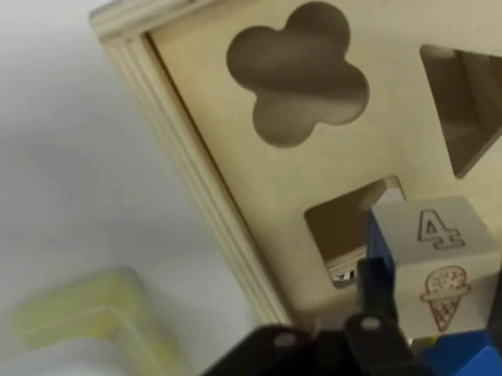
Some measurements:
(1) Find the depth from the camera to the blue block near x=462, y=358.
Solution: 32.1 centimeters
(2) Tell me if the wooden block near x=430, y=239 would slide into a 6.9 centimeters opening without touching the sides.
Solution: yes
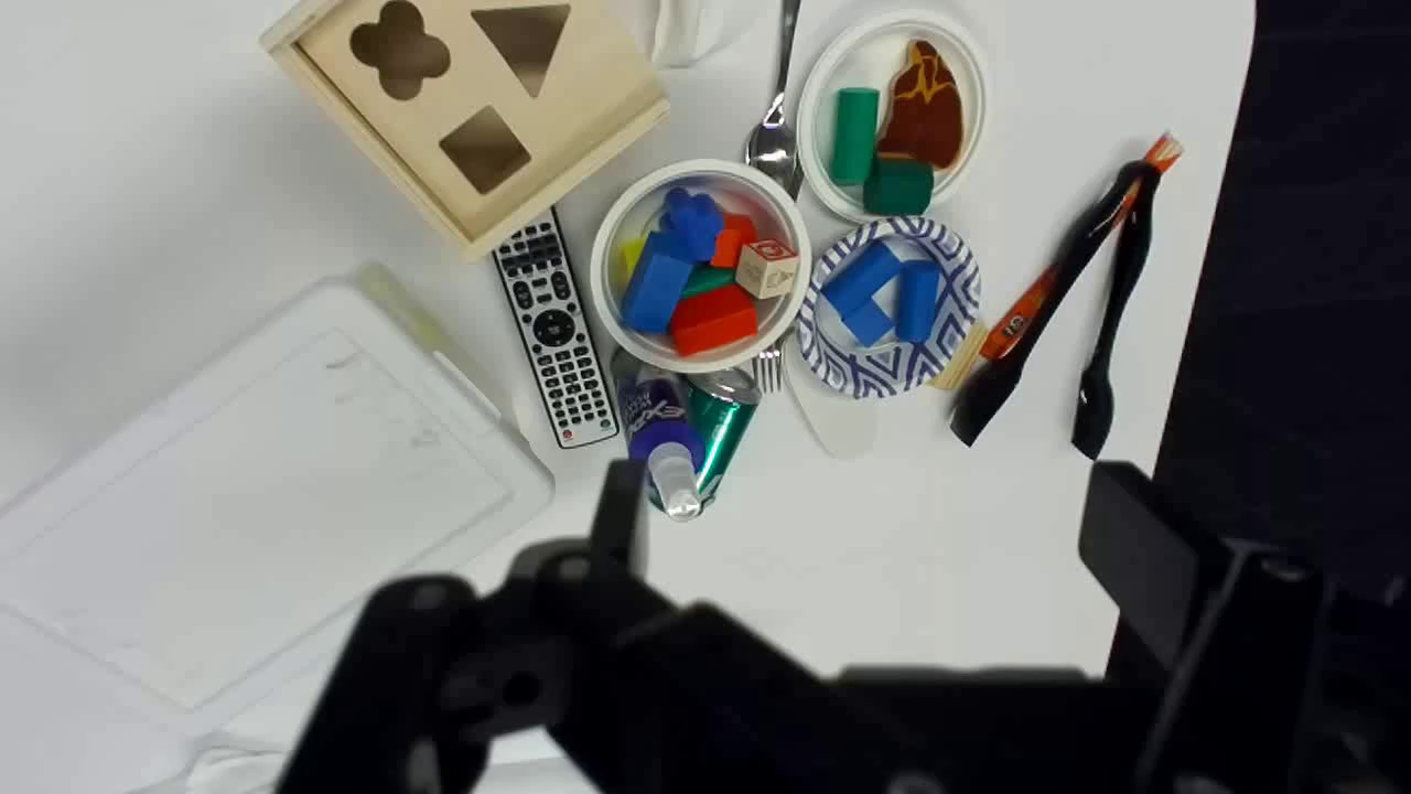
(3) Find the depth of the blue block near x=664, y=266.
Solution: 53.1 centimeters
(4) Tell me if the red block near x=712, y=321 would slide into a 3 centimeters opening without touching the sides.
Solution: no
